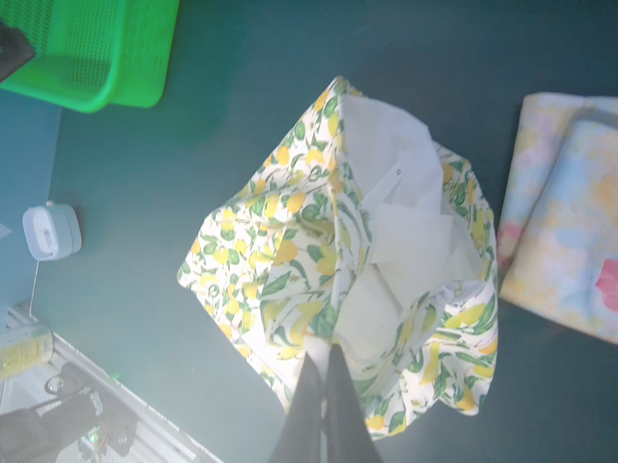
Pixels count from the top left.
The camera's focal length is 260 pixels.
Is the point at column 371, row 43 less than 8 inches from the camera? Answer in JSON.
{"value": false}
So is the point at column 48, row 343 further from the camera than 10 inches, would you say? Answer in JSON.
{"value": true}
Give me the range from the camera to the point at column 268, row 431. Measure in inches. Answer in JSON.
{"value_in": 14}
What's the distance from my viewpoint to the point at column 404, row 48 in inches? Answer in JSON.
{"value_in": 11}
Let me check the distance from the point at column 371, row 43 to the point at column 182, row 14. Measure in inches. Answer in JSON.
{"value_in": 12}
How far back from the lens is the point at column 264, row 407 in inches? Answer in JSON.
{"value_in": 14}
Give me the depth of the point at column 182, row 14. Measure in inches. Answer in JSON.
{"value_in": 16}
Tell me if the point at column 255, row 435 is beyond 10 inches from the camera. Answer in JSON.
{"value": true}
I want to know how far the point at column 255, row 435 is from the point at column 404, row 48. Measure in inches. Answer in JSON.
{"value_in": 20}
